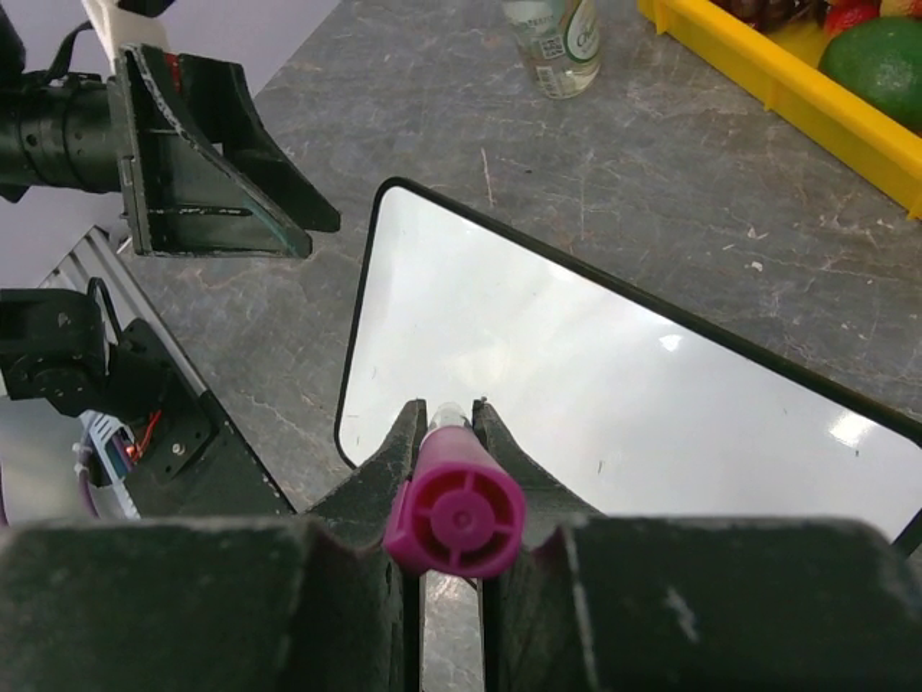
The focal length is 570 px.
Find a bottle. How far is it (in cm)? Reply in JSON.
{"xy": [555, 32], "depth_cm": 42.4}
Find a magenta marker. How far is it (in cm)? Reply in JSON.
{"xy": [455, 522], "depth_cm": 6.8}
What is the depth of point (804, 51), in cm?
41.0
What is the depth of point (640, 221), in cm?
41.7
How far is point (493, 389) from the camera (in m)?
0.30
